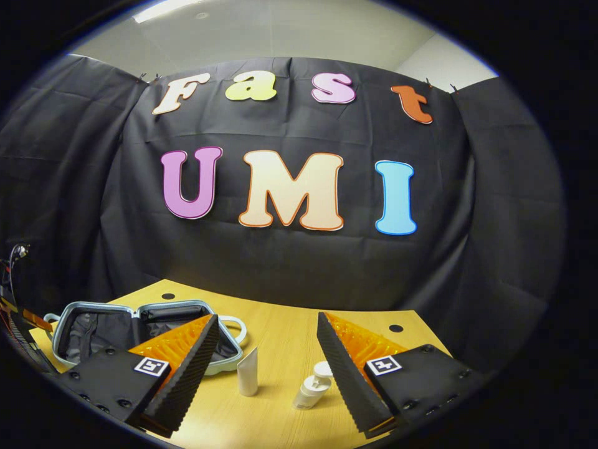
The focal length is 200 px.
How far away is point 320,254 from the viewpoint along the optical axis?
0.676 metres

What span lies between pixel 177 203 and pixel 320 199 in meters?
0.558

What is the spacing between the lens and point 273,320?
58.9 centimetres

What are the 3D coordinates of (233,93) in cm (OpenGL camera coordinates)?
(-29.3, 75.8, -75.3)

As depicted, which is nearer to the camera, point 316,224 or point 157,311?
point 157,311

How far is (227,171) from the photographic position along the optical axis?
0.697 m

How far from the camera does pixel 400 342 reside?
47.7cm

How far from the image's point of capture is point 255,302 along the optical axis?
2.288ft

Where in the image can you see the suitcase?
(64, 324)

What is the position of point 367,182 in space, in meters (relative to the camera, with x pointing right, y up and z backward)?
(0.256, 0.174, -0.685)

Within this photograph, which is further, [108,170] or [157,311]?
[108,170]

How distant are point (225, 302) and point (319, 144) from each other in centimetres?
77.9

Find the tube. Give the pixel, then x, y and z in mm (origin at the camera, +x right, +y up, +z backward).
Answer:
(247, 372), at (-72, -275, -230)

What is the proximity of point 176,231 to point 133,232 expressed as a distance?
0.292 metres

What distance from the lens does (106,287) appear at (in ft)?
2.267

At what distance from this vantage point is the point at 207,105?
0.728m

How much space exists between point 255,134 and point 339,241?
576 mm

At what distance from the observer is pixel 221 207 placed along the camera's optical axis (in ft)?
2.257

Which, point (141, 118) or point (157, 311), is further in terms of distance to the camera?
point (141, 118)
